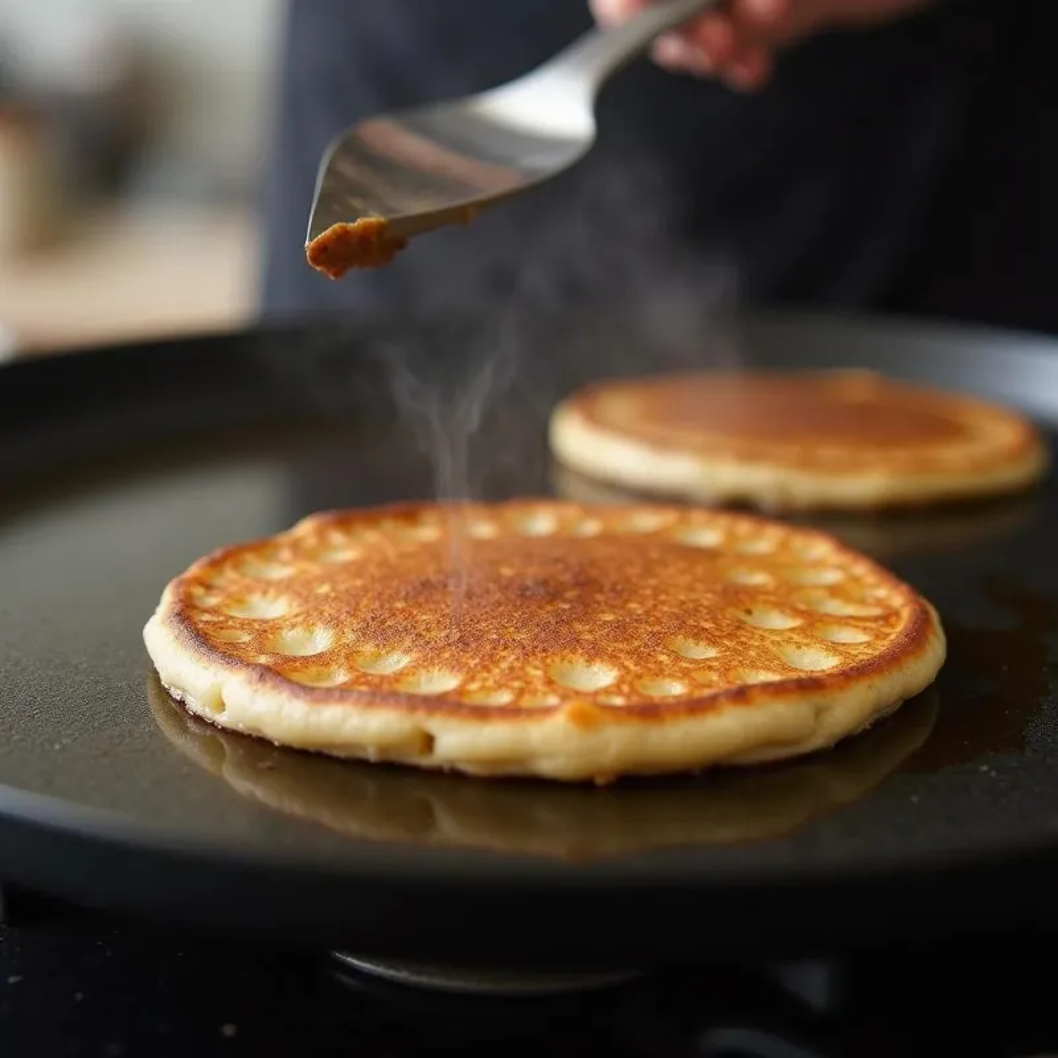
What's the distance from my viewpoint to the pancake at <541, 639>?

approximately 350 millimetres

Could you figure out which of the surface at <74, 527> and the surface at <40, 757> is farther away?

the surface at <74, 527>

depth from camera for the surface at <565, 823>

approximately 313 millimetres

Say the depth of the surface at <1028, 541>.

approximately 458 millimetres

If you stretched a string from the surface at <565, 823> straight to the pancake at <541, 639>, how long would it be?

approximately 44 millimetres

